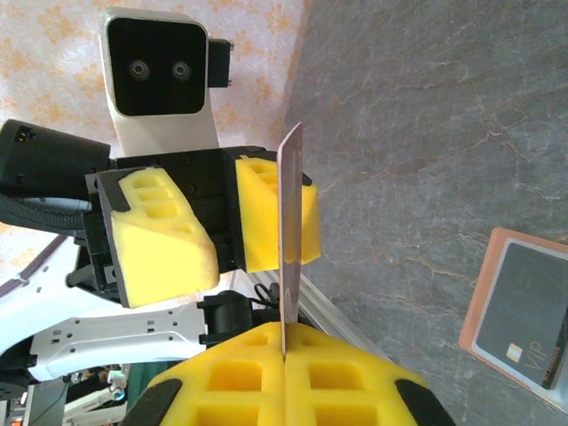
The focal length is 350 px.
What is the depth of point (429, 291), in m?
0.33
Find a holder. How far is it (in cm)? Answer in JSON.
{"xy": [484, 311], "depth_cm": 27.3}
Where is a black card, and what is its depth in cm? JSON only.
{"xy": [524, 311], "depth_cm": 24.4}
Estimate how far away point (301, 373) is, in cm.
6.5
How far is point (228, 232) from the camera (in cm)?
19.1
